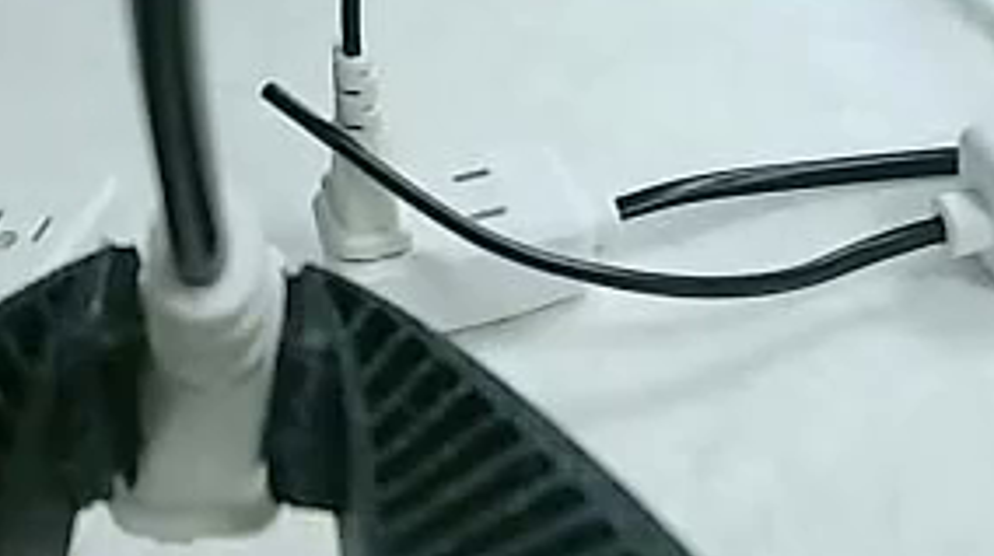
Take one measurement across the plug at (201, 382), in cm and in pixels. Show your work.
Real size ~ 1.0 cm
Opposite edges: (141, 379), (270, 386)
Apparent size = sqrt((270 - 141)**2 + (386 - 379)**2) = 129 px
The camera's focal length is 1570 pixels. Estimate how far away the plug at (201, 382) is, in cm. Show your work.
Distance = focal length * real size / apparent size = 1570 * 1.0 / 129 = 12.2 cm
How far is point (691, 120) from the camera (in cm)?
34.0
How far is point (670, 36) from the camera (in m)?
0.366
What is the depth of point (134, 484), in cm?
12.8
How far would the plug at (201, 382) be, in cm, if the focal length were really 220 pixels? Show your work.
Distance = focal length * real size / apparent size = 220 * 1.0 / 129 = 1.7 cm
